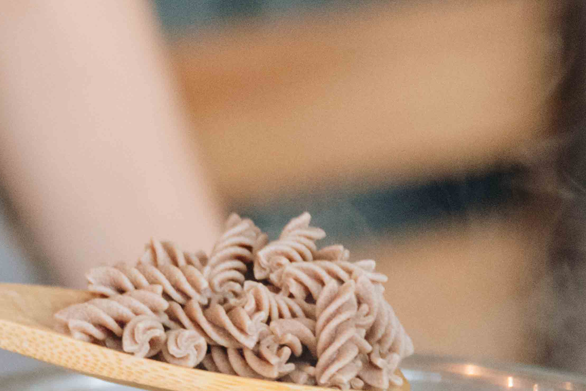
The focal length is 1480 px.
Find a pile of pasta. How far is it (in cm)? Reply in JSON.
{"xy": [250, 308], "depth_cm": 38.7}
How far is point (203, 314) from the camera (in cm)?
39.2
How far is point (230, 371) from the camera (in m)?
0.39
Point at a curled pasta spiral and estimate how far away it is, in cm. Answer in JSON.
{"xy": [150, 276], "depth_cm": 39.7}
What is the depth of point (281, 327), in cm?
39.0
